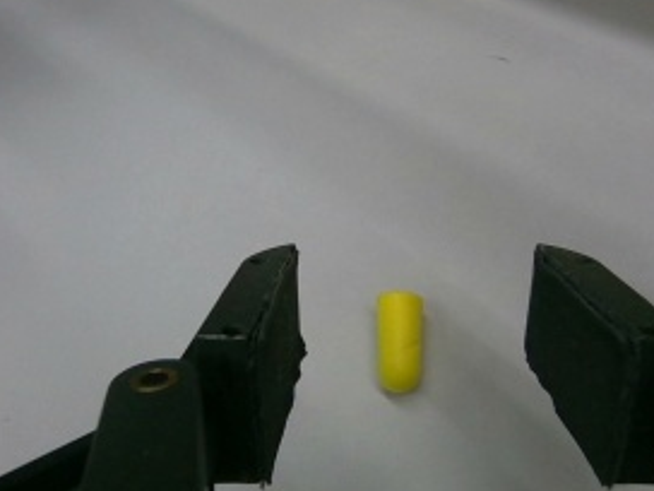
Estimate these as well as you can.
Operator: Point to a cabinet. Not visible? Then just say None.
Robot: None
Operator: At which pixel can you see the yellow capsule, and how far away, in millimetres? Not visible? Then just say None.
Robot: column 400, row 340, 130 millimetres
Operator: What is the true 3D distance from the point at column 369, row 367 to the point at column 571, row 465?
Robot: 53 millimetres
